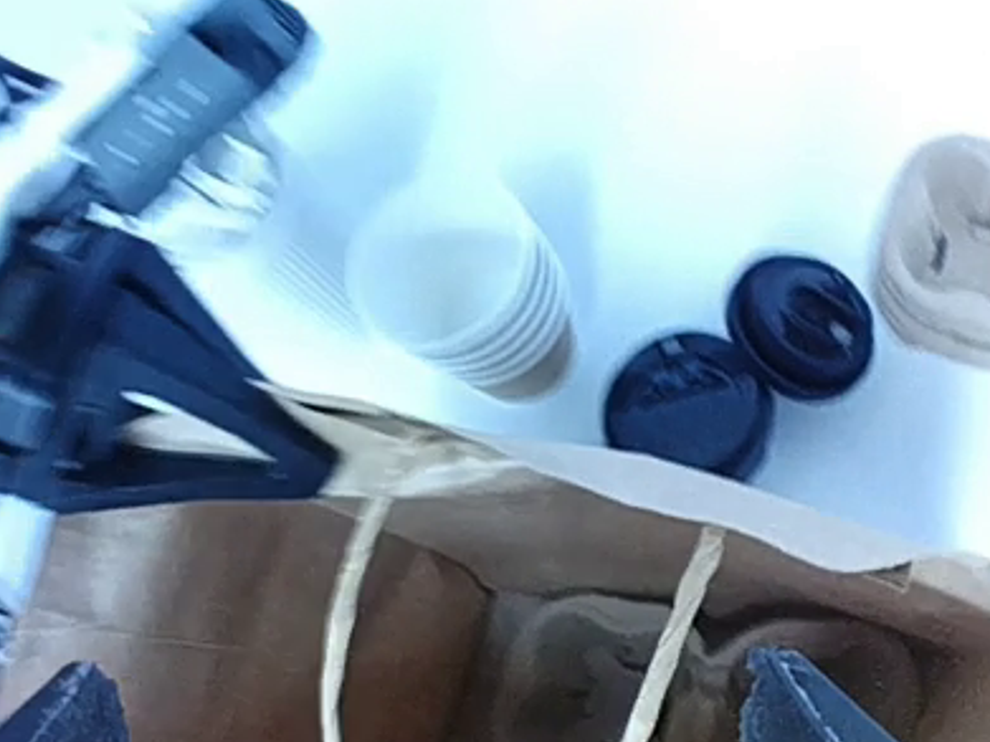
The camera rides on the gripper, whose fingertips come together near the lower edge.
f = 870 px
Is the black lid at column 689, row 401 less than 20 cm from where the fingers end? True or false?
false
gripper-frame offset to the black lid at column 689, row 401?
13.4 cm right, 16.2 cm down and 29.7 cm forward
